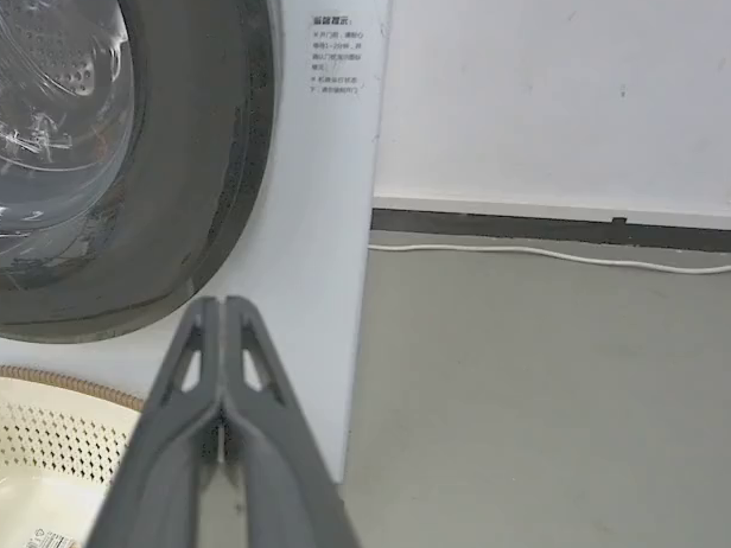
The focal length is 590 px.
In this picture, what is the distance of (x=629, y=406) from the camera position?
797mm

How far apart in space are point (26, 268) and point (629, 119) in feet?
2.786

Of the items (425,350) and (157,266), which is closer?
(157,266)

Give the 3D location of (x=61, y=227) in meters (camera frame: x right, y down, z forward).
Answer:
(-0.238, -0.038, 0.421)

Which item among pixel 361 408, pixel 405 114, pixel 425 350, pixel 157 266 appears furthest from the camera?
pixel 405 114

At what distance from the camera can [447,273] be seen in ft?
3.236

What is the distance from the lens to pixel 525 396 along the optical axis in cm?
79.5

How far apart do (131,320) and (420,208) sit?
0.668 meters

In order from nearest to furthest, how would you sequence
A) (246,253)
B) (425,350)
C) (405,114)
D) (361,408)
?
(246,253) < (361,408) < (425,350) < (405,114)

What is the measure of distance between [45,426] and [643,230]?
922 millimetres

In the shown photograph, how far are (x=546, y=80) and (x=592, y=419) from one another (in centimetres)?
46.8

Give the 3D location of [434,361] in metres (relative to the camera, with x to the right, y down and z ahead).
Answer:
(0.087, 0.117, 0.831)

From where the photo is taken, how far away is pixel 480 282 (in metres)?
0.971

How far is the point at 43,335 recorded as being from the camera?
457 millimetres

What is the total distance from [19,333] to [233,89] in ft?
1.010

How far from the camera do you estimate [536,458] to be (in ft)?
2.375

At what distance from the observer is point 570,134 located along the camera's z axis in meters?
0.962

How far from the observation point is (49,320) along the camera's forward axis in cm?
44.4

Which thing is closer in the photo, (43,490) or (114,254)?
(114,254)

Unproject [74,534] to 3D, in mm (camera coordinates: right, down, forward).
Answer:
(-300, 277, 554)

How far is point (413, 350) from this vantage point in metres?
0.843

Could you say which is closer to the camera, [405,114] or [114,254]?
[114,254]

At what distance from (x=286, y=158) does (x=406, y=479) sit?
42.8 cm
